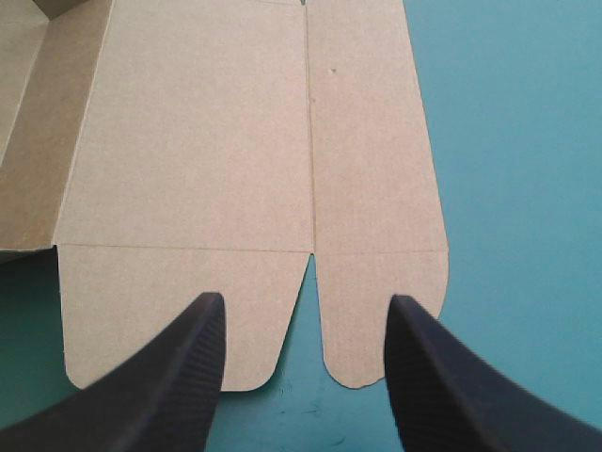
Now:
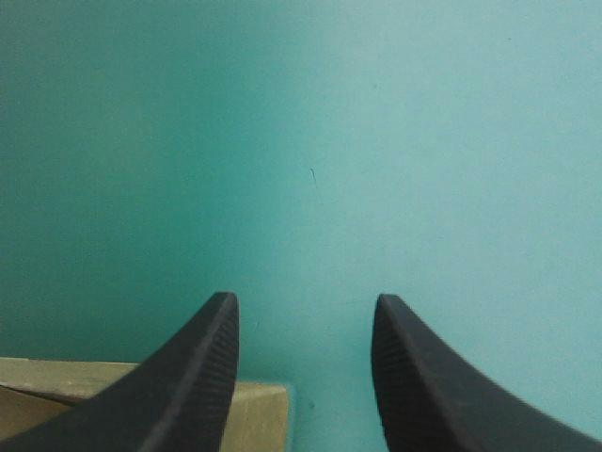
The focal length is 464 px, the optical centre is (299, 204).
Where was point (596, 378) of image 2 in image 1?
[578, 193]
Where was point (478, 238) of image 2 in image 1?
[478, 100]
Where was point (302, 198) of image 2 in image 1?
[332, 69]
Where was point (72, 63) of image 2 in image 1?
out of view
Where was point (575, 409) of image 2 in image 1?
[562, 214]
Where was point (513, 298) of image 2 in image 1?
[507, 138]
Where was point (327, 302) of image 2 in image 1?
[352, 139]
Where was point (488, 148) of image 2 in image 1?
[484, 44]
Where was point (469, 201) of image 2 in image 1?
[471, 76]
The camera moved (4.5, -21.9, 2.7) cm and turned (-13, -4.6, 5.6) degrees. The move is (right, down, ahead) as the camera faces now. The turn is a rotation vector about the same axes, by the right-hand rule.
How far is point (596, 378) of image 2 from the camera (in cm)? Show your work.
Match in image 1: (578, 193)
Lens distortion: small
Without the rotation = (578, 193) rotated by (13, 4.6, -5.6) degrees = (636, 49)
Parallax in y = 49 - 378 = -329 px
Pixels from centre = 49 - 204 = -155 px
Depth = (focal length * move down - pixels from centre * move ahead) / parallax = (464 * (-21.9) - (-155) * 2.7) / (-329) = (-10161.6 - (-418.5)) / (-329) = -9743.1 / (-329) = 29.6 cm
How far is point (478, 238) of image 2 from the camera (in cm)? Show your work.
Match in image 1: (478, 100)
Lens distortion: small
Without the rotation = (478, 100) rotated by (13, 4.6, -5.6) degrees = (523, -47)
Parallax in y = -47 - 238 = -285 px
Pixels from centre = -47 - 204 = -251 px
Depth = (focal length * move down - pixels from centre * move ahead) / parallax = (464 * (-21.9) - (-251) * 2.7) / (-285) = (-10161.6 - (-677.7)) / (-285) = -9483.9 / (-285) = 33.3 cm
